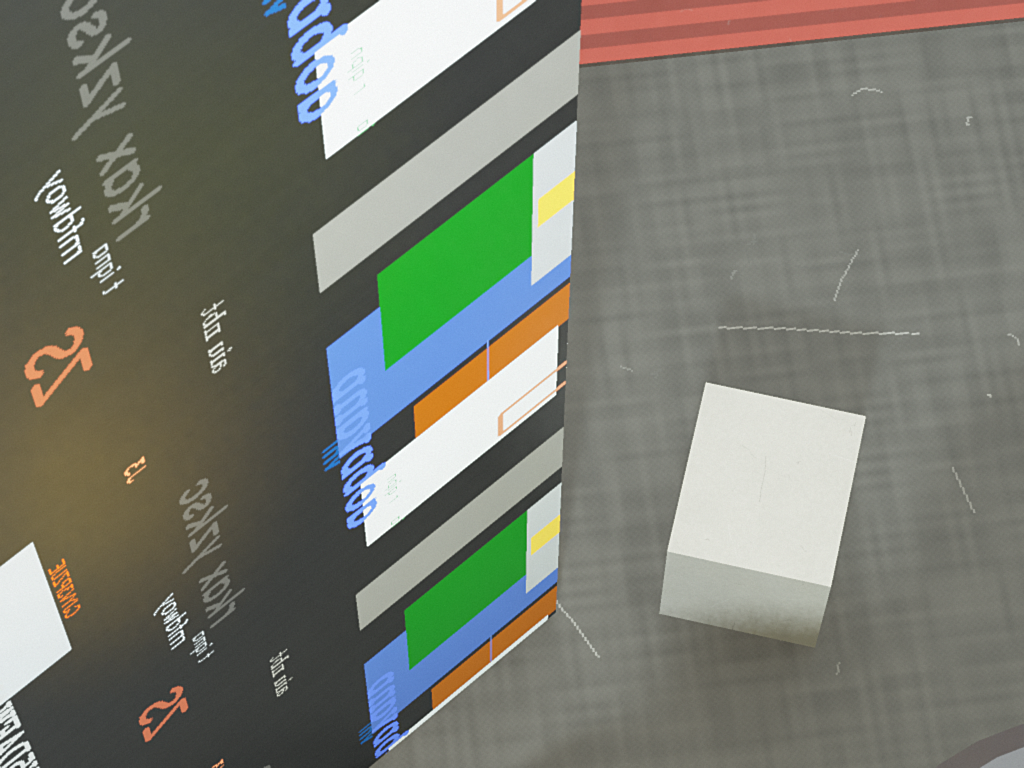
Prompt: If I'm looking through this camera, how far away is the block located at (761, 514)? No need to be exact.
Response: 524 millimetres

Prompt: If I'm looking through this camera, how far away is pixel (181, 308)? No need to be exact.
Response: 349 millimetres

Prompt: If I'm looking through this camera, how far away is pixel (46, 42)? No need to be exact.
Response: 287 millimetres

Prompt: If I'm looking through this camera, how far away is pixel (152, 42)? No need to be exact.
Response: 301 millimetres

